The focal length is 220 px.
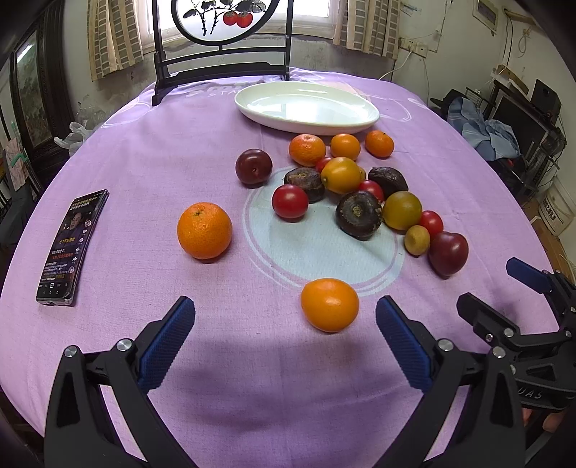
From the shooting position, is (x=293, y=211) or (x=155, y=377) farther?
(x=293, y=211)

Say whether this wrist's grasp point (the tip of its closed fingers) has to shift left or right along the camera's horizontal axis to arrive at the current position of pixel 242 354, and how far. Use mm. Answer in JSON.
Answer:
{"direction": "left", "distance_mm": 28}

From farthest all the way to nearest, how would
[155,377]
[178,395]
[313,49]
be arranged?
1. [313,49]
2. [178,395]
3. [155,377]

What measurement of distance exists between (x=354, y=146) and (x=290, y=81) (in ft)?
0.94

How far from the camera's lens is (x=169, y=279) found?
0.533ft

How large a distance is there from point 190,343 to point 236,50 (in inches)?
23.85

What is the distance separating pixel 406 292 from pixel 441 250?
2.00 inches

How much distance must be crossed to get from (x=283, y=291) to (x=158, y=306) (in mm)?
100

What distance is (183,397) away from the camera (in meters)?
0.11

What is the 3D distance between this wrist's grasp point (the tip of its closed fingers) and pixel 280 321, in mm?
31

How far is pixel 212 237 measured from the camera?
157 millimetres

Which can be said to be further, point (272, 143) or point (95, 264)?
point (272, 143)

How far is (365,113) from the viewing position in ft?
1.15

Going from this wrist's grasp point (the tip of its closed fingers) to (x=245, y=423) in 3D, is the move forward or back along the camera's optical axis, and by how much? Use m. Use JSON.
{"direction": "back", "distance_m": 0.027}

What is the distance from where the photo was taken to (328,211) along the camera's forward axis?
0.21 meters

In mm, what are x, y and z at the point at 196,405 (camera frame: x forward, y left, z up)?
(107, 59, -112)

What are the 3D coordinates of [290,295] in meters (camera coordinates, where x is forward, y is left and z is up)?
(0.161, -0.004, -0.043)

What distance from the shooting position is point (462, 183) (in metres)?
0.27

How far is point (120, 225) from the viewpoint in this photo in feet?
0.63

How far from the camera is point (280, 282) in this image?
0.17 m

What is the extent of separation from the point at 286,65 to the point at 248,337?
1.887 feet

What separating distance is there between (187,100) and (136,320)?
459mm

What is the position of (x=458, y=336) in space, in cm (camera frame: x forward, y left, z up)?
(13.4, -15.2, -8.7)

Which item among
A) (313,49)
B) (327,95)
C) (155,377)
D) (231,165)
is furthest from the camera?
(313,49)

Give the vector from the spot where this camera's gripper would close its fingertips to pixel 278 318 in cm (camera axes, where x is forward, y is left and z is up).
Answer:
(1.9, 0.4, -2.3)

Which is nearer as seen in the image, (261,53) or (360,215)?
(360,215)

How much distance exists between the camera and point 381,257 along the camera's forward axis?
0.600ft
